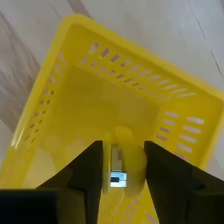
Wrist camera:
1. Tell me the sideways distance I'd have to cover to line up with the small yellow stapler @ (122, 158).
left: 0.2 cm
